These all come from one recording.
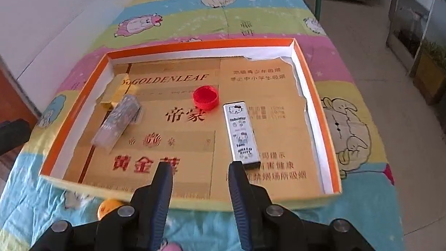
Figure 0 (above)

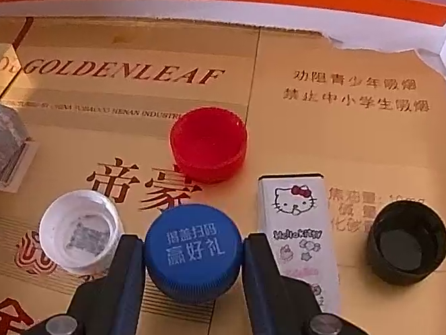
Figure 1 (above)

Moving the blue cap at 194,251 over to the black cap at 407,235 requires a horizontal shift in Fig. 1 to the right.
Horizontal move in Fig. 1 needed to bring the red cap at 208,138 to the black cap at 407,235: right.
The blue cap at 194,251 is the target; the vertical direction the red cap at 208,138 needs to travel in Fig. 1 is down.
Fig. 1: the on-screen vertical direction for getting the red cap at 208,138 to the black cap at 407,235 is down
